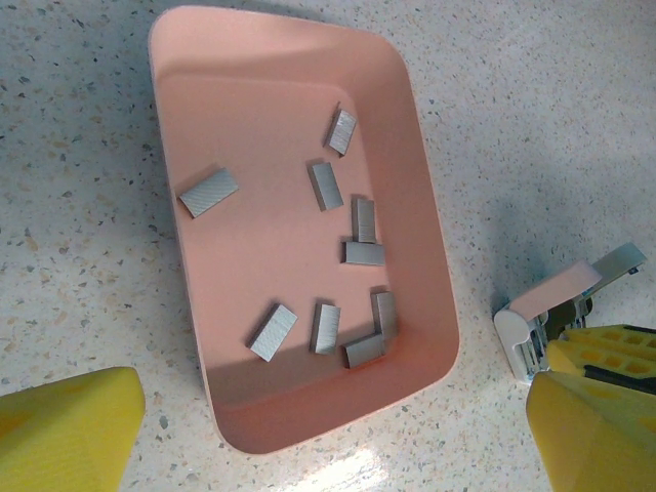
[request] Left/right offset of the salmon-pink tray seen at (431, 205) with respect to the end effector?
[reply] right by 5 cm
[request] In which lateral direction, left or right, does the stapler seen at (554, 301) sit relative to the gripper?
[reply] right
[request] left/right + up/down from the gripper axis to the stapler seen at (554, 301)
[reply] right by 14 cm / down by 7 cm
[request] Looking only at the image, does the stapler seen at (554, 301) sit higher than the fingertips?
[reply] yes
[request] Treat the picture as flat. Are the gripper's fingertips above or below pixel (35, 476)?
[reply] above
